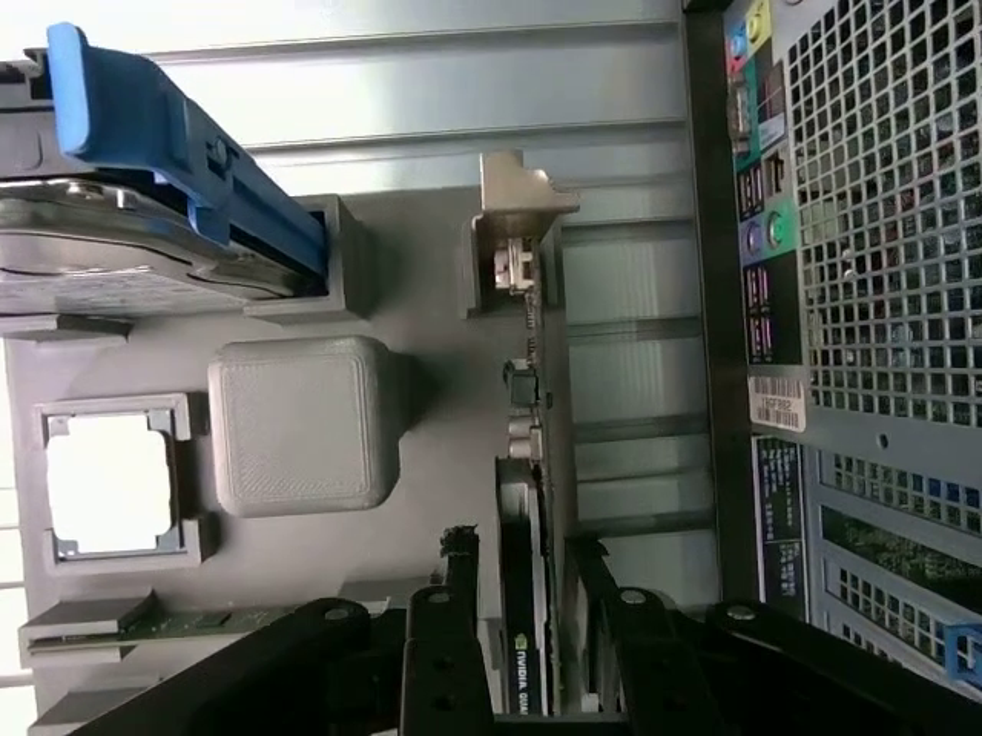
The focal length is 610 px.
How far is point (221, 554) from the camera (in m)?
0.235
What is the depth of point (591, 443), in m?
0.245
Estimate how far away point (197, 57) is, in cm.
23.9
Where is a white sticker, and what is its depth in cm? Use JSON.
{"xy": [775, 397], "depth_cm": 21.0}
